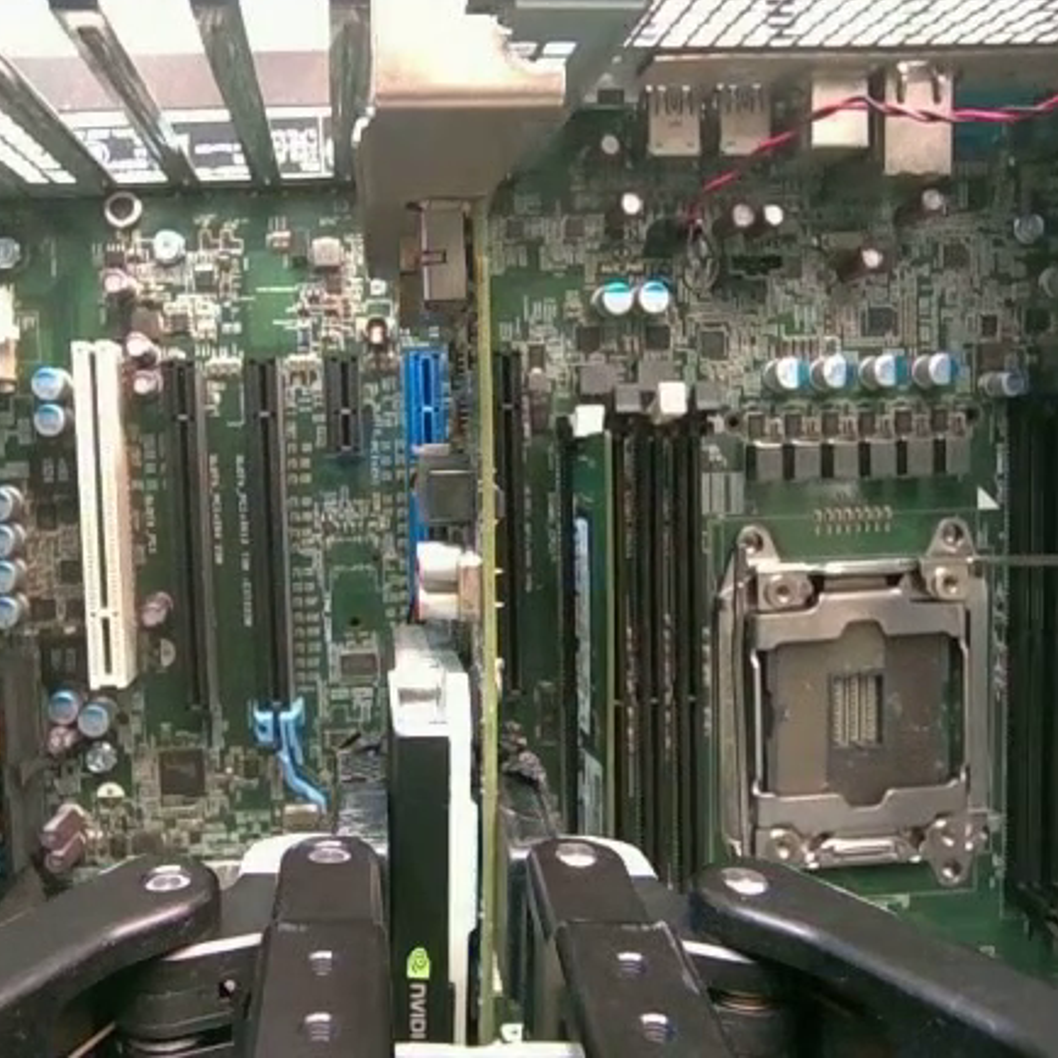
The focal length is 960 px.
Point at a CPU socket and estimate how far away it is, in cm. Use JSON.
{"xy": [854, 710], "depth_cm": 25.9}
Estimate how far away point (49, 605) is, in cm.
24.8
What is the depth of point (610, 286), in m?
0.246
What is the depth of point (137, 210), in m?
0.244
